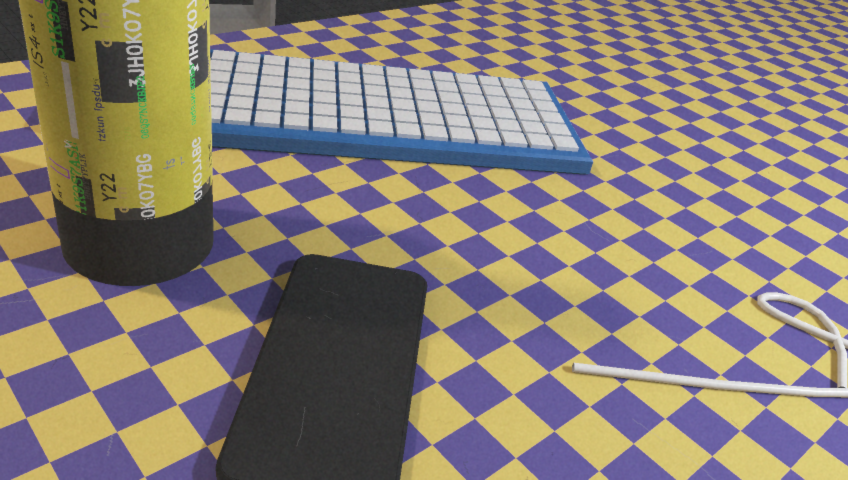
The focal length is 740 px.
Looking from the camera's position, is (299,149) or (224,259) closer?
(224,259)

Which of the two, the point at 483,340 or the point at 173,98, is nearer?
the point at 173,98

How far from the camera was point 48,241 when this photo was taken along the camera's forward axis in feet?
1.255

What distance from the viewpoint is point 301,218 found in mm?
433

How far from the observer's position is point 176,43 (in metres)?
0.307

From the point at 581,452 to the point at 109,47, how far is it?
0.260 meters

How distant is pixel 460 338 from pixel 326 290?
0.235ft

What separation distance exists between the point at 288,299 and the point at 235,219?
84 millimetres

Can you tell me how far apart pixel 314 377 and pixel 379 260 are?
103 millimetres

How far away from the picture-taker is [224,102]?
1.651 ft

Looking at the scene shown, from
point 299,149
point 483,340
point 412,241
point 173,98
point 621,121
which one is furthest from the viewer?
point 621,121

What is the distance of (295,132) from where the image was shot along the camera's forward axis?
0.486 meters

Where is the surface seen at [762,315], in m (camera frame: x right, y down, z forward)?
(0.195, 0.043, 0.424)

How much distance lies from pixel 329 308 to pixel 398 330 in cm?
3.6

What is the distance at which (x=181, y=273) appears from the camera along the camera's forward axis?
0.376 m

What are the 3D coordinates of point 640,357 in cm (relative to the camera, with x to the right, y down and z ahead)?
(11.1, 6.0, 37.9)

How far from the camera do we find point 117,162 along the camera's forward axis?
12.74 inches

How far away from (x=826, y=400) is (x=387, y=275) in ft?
0.764

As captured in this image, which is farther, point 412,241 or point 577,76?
point 577,76

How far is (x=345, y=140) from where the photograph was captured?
489mm

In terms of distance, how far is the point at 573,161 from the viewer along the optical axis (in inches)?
20.40

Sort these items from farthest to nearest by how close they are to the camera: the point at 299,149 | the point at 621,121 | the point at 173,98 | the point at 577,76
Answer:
the point at 577,76 > the point at 621,121 > the point at 299,149 > the point at 173,98

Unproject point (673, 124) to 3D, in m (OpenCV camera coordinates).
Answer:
(0.211, -0.098, 0.623)
